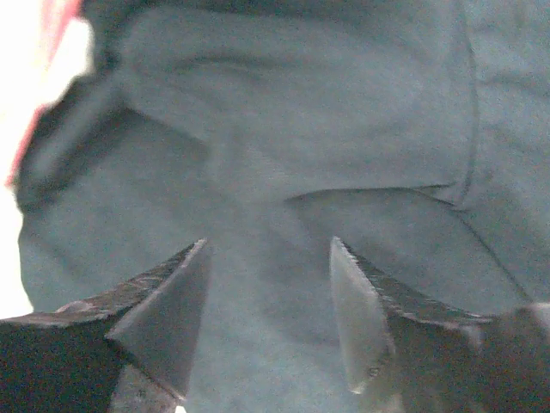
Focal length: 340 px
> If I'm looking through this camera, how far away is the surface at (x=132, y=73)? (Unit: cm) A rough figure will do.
19 centimetres
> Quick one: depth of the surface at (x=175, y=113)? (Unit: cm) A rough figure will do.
20 centimetres
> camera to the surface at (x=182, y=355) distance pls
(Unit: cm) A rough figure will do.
10 centimetres
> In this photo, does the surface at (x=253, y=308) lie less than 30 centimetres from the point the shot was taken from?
yes
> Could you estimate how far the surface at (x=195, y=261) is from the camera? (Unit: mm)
119 millimetres
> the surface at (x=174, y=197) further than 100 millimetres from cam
yes
